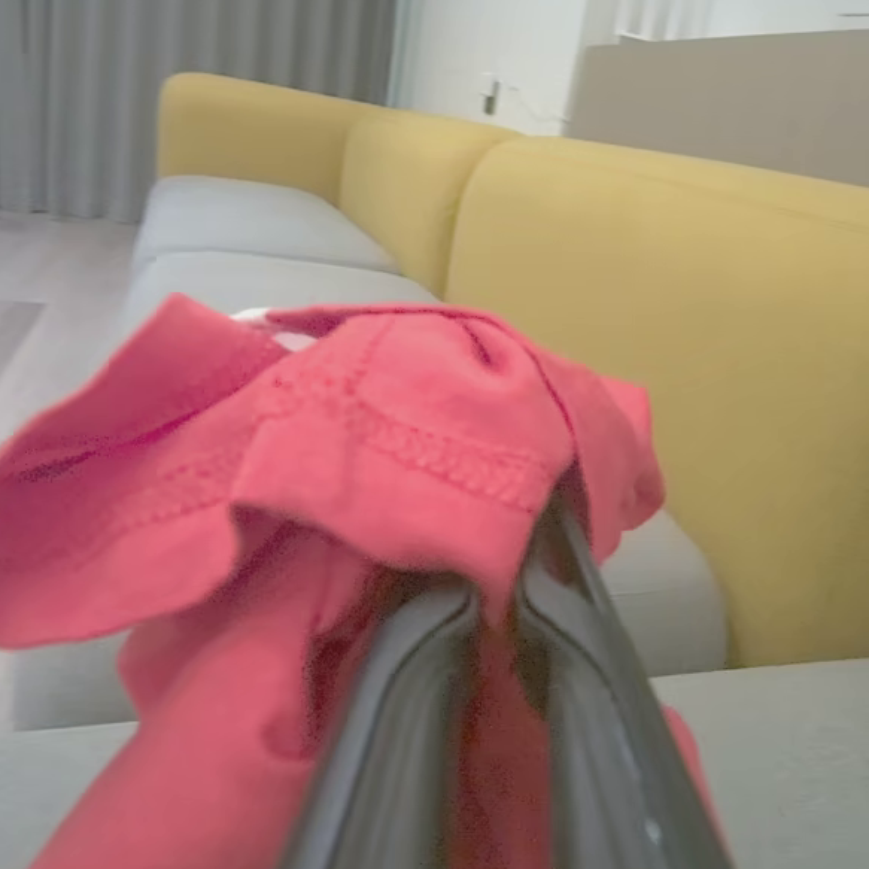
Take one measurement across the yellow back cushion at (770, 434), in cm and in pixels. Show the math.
True span ≈ 47.5 cm
Endpoints: (733, 647), (815, 180)
Apparent span = sqrt((815 - 733)^2 + (647 - 180)^2) = 474 px
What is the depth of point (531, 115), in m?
1.905
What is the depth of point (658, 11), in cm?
167.2
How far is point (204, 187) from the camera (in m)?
2.138
